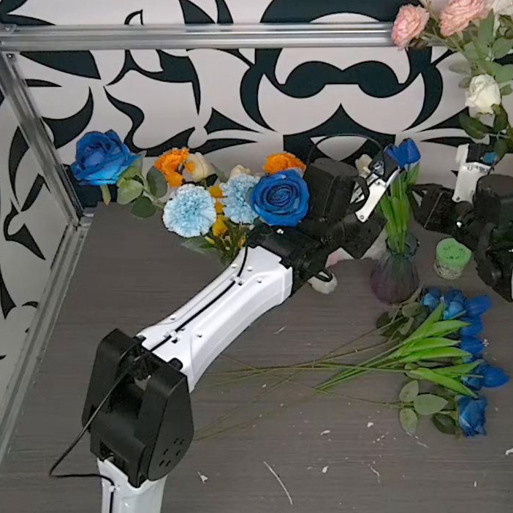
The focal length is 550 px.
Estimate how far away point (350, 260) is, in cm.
109.7
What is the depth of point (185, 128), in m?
1.11
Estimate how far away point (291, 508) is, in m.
0.84
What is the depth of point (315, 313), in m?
1.07
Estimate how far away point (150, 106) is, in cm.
107.5
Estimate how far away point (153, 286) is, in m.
1.10
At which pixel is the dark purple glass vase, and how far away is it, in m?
(395, 278), 1.033 m
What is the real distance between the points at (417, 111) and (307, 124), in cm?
22.0
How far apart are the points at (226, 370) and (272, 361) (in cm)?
8.4
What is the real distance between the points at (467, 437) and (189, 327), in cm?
55.6
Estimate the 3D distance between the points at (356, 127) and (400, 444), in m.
0.62
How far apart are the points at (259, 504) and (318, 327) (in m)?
0.33
